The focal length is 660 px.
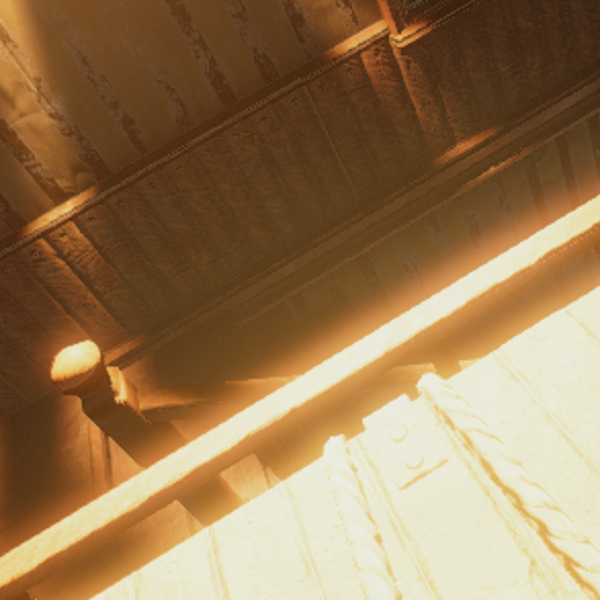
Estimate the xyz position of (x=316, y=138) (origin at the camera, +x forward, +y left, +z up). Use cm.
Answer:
(312, -8, 81)

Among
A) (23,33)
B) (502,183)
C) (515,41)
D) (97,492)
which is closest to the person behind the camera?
(23,33)

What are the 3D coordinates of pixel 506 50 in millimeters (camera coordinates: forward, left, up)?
(3168, -1051, 1279)

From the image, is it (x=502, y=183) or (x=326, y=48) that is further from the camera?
(x=502, y=183)

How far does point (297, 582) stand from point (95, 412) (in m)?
0.81

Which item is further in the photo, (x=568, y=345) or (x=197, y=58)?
(x=197, y=58)

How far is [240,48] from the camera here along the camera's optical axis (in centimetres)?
276

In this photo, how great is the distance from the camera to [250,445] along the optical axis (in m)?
1.68

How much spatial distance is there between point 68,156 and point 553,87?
8.27 feet

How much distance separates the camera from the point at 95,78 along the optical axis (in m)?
2.65

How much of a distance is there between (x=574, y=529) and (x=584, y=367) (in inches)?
13.6

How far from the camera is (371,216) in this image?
11.3ft

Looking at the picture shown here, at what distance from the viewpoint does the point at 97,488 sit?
2.95m

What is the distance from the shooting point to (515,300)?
429 cm

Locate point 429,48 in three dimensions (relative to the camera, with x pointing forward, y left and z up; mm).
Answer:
(3020, -626, 1230)

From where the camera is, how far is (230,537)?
1505 mm

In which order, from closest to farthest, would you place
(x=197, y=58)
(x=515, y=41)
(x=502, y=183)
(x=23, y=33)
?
(x=23, y=33)
(x=197, y=58)
(x=515, y=41)
(x=502, y=183)

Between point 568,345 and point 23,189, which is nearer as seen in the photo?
point 568,345

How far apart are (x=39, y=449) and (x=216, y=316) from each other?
1.04 meters

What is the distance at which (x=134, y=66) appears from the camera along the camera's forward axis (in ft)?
8.75

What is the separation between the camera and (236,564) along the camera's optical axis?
146 cm

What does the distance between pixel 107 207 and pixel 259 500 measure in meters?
1.87

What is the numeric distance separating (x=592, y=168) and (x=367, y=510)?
3.26m
